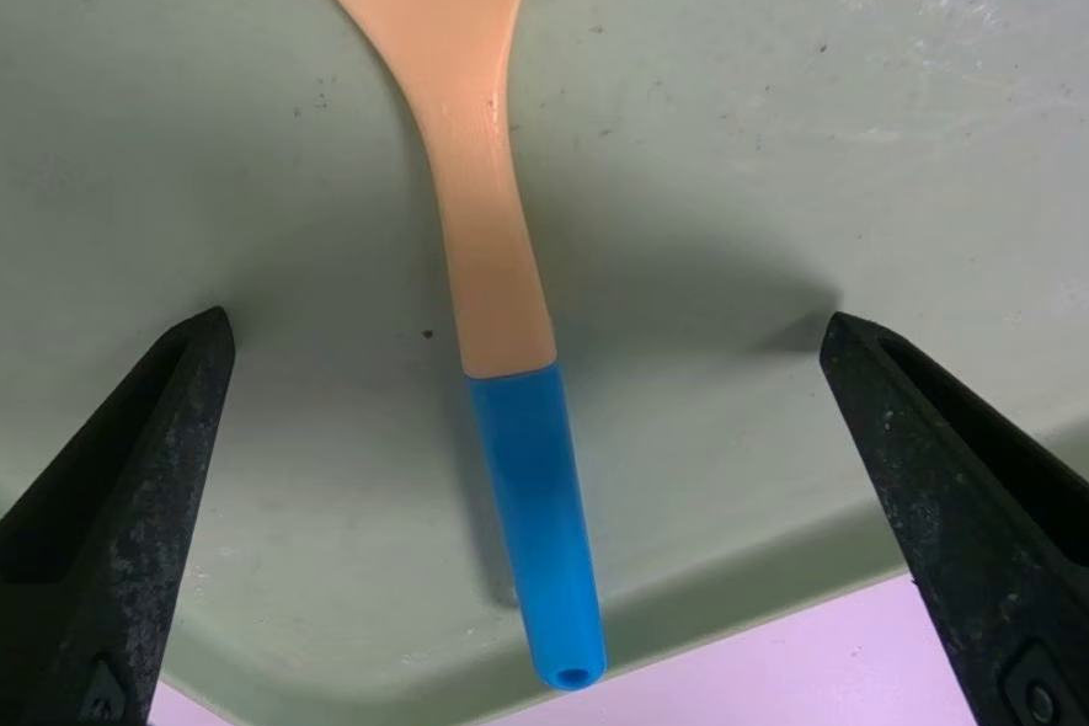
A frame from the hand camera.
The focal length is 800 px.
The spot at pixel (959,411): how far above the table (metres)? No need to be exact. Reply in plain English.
It's 0.03 m up.
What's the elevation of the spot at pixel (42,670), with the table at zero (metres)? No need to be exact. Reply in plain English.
Its height is 0.06 m.
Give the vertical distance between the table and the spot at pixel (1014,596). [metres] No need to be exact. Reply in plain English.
Its height is 0.05 m.
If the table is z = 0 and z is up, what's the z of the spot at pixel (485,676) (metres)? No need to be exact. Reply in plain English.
It's 0.00 m up.
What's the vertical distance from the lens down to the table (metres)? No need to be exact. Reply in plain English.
It's 0.10 m up.
